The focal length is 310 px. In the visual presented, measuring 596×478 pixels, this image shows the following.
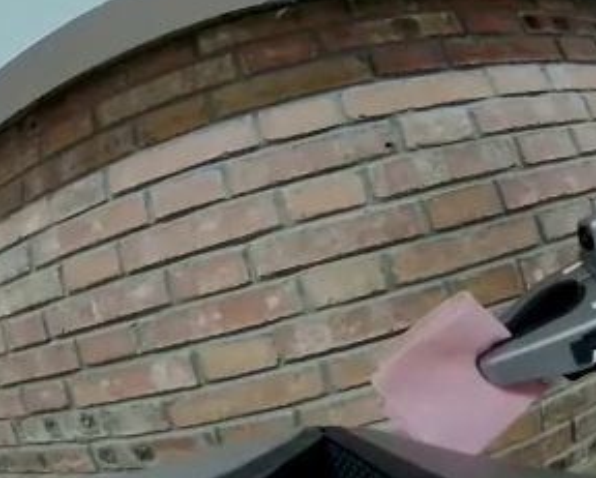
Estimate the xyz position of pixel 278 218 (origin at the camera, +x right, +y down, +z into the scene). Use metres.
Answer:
(-0.026, -0.028, 0.414)

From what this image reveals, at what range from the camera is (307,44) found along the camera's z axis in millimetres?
439

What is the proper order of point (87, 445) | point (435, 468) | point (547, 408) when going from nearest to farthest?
point (435, 468), point (547, 408), point (87, 445)

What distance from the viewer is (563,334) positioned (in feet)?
0.483

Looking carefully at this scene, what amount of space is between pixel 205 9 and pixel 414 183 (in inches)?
14.80

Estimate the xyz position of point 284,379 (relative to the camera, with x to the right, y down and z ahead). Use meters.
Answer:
(-0.019, 0.189, 0.390)

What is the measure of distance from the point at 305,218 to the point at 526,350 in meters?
0.300

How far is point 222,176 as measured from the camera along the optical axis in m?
0.427

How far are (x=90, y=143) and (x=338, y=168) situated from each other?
0.390 meters

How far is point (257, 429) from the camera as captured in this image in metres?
0.384

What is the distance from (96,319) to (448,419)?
0.475 m

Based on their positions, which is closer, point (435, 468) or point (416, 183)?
point (435, 468)

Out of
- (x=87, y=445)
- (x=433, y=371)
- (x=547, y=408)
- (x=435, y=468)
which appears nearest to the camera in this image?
(x=435, y=468)

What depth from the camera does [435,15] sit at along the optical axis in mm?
432

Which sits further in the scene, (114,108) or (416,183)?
(114,108)

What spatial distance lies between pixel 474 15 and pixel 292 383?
2.137ft

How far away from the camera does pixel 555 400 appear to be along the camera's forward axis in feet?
1.168

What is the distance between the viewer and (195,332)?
40.5cm

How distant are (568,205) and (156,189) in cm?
61.7

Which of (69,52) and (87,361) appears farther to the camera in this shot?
(87,361)

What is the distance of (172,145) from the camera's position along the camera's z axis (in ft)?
1.433

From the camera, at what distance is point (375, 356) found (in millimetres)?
386

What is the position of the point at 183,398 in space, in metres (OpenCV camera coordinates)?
(-0.167, 0.224, 0.396)
